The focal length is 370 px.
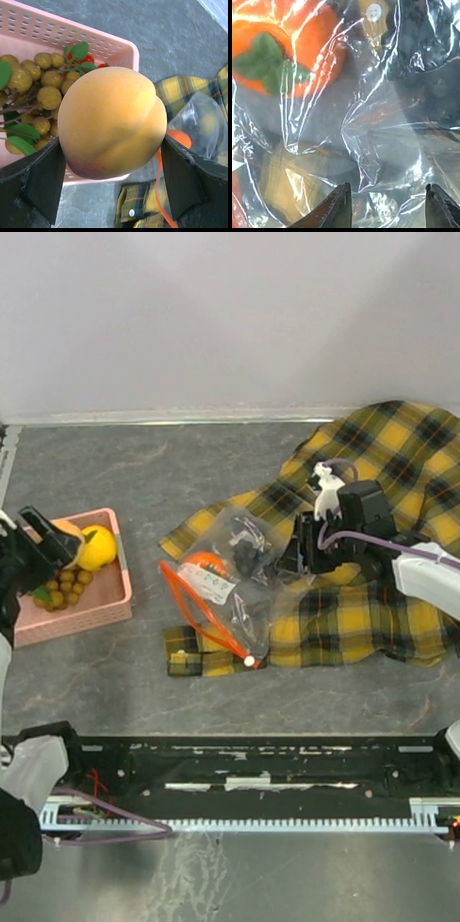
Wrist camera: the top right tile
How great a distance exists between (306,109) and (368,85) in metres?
0.037

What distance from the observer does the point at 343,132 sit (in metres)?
0.207

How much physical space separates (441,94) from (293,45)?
0.090 metres

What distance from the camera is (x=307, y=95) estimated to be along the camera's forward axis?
213 millimetres

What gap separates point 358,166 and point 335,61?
6.3cm

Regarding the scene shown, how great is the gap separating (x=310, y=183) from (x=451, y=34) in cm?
11.2

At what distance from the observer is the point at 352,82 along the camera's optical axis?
0.214m

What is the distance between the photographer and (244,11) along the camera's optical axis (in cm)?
22.9

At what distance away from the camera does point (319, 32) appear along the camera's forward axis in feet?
0.743

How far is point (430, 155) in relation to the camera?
19.3cm

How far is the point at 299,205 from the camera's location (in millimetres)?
208

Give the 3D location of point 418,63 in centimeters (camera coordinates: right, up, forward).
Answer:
(4.0, 2.8, 20.3)

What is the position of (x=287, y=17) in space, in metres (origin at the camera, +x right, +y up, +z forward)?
(-0.034, 0.056, 0.226)

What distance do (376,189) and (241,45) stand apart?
0.367 feet

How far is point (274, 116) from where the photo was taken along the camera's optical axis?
0.691 feet

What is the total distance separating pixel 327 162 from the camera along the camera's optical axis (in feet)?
0.681

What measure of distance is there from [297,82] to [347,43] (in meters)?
0.039

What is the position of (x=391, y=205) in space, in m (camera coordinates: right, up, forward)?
(0.026, -0.053, 0.207)
